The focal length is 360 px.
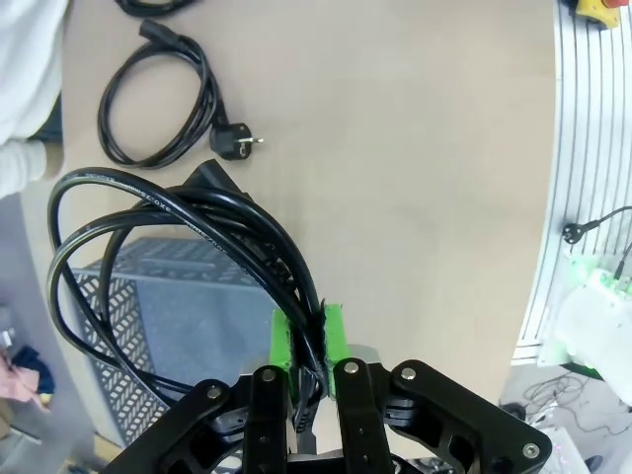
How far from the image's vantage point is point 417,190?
36.7 centimetres

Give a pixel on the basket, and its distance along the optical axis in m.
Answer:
(169, 327), 0.442 m

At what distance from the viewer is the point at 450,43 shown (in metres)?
0.313

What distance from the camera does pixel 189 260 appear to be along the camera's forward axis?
33.3 cm

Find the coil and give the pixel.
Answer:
[212, 212]

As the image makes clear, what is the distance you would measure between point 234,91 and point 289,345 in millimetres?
302

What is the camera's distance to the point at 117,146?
367 millimetres

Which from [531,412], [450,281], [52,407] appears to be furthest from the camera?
[52,407]

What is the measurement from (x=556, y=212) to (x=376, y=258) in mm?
352

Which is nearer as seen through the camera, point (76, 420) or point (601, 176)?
point (601, 176)

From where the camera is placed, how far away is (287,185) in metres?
0.374

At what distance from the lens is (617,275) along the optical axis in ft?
1.557

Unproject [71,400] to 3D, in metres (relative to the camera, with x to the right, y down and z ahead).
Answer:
(-1.646, 1.060, 1.830)

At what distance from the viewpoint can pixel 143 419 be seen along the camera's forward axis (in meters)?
0.425

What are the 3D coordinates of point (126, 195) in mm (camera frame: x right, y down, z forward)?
(-229, -57, 388)

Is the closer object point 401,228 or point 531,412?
point 401,228

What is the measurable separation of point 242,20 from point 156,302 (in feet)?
1.162

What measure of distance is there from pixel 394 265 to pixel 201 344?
0.884 ft

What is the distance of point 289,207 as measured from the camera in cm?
38.2
